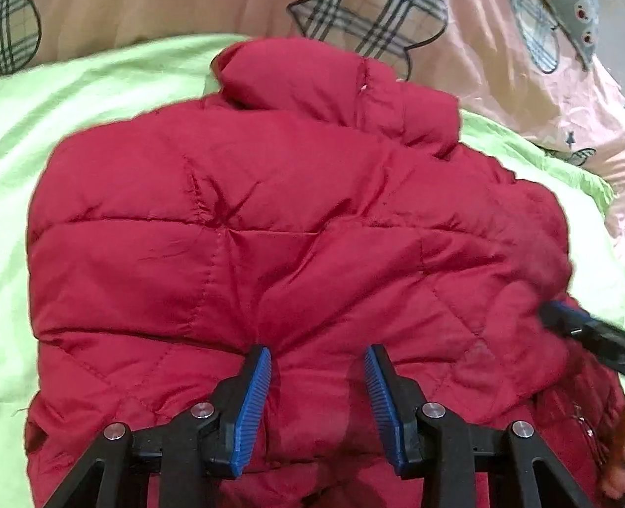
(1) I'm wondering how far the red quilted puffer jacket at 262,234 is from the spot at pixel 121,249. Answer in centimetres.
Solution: 5.8 cm
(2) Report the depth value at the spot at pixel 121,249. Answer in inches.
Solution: 4.1 in
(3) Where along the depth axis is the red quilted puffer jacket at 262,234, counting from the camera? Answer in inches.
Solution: 4.7 in
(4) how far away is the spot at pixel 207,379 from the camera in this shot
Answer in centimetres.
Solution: 10.5 cm
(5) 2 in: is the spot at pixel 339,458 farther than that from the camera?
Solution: yes
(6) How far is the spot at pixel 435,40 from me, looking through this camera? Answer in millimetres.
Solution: 236 mm
